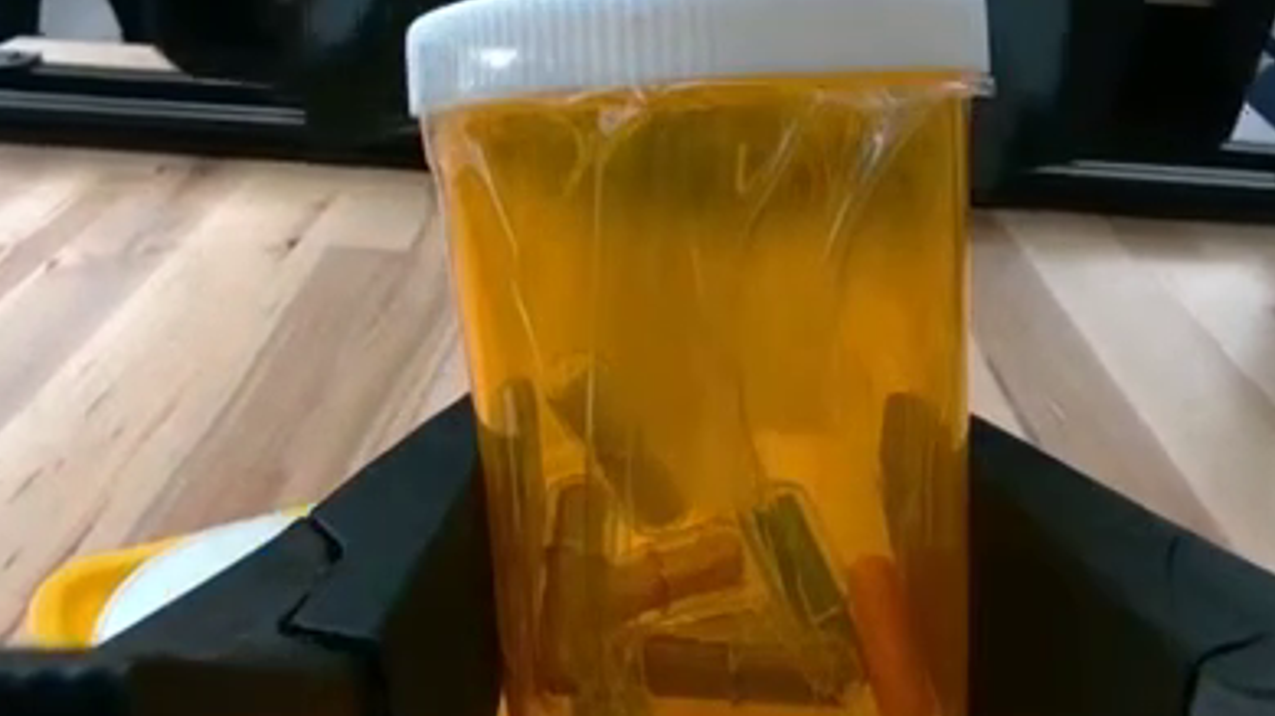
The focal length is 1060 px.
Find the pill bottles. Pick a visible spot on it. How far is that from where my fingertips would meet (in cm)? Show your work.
Where the fingertips would meet: pixel (726, 449), depth ≈ 11.0 cm
Pill bottles: pixel (704, 358), depth ≈ 7.5 cm
Ahead = object depth - fingertip depth = 7.5 - 11.0 = -3.5 cm
Right of the fingertips ≈ -0.5 cm
Down from the fingertips ≈ -1.2 cm
Straight-line distance = √(ahead² + right² + down²) = √((-3.5)² + (-0.5)² + (-1.2)²) = 3.7 cm
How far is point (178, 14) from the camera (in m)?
0.18
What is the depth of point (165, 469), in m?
0.30
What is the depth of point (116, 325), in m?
0.37
